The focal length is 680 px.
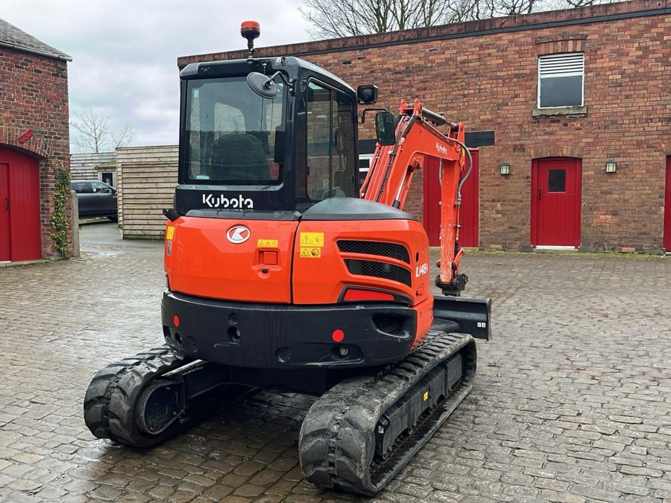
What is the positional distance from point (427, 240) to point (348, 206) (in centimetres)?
99

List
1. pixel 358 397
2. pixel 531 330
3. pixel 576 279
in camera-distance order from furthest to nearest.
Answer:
pixel 576 279 → pixel 531 330 → pixel 358 397

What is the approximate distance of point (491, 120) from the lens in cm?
1689

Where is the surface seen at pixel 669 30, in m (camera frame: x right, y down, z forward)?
(7.28, -4.84, 15.27)

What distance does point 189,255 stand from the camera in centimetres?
443

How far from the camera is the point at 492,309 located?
9900mm

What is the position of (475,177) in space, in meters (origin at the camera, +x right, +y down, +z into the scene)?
(3.49, -1.85, 17.30)

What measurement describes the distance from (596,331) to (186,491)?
19.0 feet

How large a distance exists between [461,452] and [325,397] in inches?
44.7

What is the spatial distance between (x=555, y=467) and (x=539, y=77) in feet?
45.1

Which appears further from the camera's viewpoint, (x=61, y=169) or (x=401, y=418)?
(x=61, y=169)

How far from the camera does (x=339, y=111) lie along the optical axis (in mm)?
4976

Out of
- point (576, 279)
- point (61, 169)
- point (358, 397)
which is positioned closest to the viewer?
point (358, 397)

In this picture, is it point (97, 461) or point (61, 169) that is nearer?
point (97, 461)

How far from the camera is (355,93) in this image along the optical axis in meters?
5.29

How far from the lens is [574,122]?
16176 mm

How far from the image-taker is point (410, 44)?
17.5m

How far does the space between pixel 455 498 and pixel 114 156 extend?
33.6 metres

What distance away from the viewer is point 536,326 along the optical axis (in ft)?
28.2

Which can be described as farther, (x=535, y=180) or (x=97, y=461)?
(x=535, y=180)

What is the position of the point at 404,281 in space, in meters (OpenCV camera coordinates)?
(0.44, 0.19, 4.45)

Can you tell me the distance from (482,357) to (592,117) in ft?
35.4

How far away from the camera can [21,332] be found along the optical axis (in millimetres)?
8100
